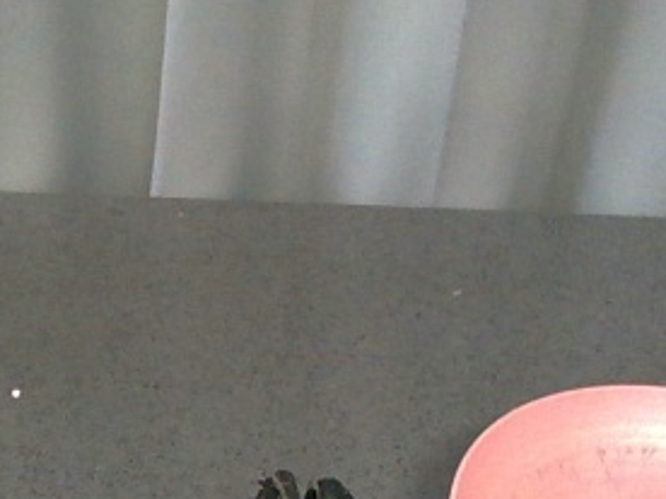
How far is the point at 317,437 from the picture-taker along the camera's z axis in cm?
48.2

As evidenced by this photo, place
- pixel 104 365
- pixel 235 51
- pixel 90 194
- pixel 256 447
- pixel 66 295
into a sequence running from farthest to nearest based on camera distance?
pixel 90 194
pixel 235 51
pixel 66 295
pixel 104 365
pixel 256 447

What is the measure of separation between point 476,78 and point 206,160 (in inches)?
7.79

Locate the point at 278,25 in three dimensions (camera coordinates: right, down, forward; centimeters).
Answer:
(-3.8, -15.2, 66.4)

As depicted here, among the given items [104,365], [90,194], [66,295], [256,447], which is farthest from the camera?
[90,194]

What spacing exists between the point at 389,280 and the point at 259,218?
12.2cm

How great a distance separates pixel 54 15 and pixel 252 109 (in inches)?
5.96

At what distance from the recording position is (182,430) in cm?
47.9

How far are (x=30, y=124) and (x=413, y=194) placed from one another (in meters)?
0.285

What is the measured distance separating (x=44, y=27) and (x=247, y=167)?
0.176 m

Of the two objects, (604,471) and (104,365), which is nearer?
(604,471)

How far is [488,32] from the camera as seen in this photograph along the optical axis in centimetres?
67.1

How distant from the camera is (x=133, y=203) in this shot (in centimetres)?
70.8

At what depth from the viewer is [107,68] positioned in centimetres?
68.0

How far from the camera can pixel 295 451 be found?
47.1 cm

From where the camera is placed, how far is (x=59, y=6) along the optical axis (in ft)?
2.111

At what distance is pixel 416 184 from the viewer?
72.4 centimetres

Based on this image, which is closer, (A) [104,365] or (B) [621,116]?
(A) [104,365]

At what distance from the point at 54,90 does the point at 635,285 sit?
0.415 meters

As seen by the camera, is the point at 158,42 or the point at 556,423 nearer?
the point at 556,423

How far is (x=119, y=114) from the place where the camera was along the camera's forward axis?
2.289 feet

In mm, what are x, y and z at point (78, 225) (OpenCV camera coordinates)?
(-181, -17, 670)

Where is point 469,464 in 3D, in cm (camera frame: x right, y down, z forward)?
(5.9, 9.5, 43.2)
